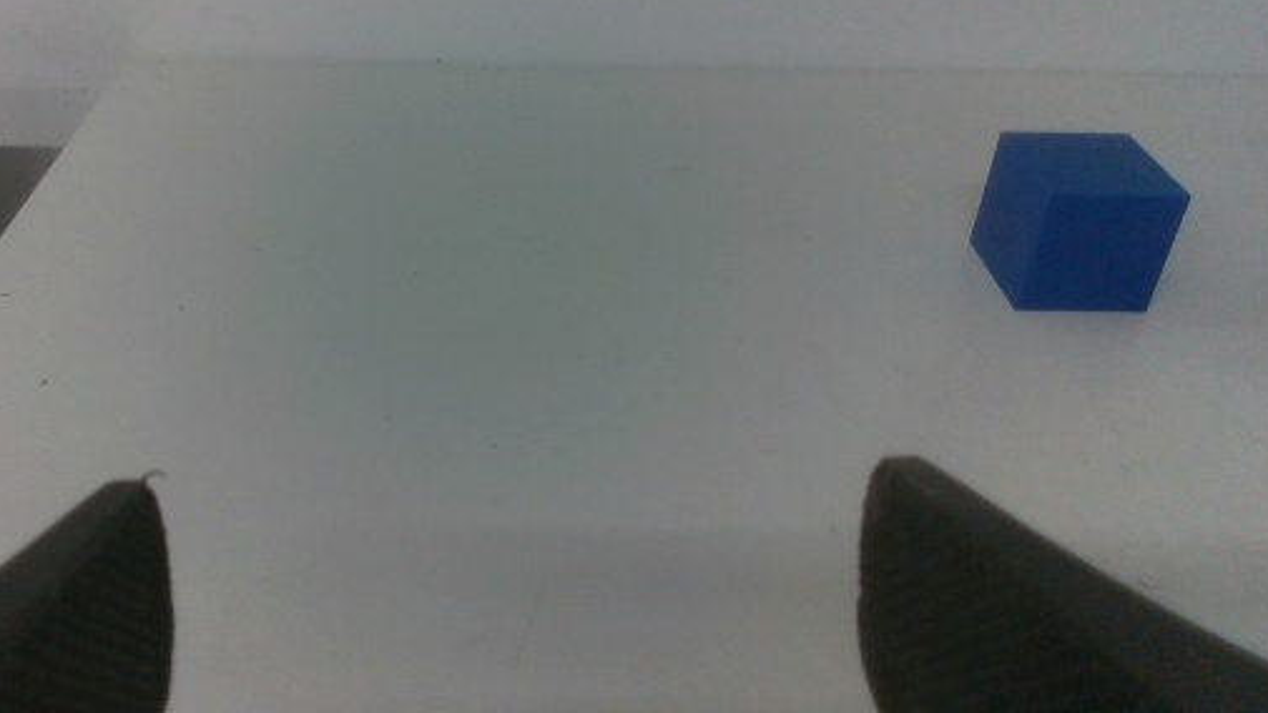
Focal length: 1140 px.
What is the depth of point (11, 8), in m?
0.599
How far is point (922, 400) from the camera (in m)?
0.384
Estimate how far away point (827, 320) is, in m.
0.422
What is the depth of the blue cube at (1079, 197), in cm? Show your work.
Physical size ≈ 6.7 cm
Endpoints: (1076, 309), (1082, 133)
Size in pixels = √((1082 - 1076)² + (309 - 133)²) = 176 px
Distance = focal length · physical size / size in pixels = 1140 · 6.7 / 176 = 43.4 cm
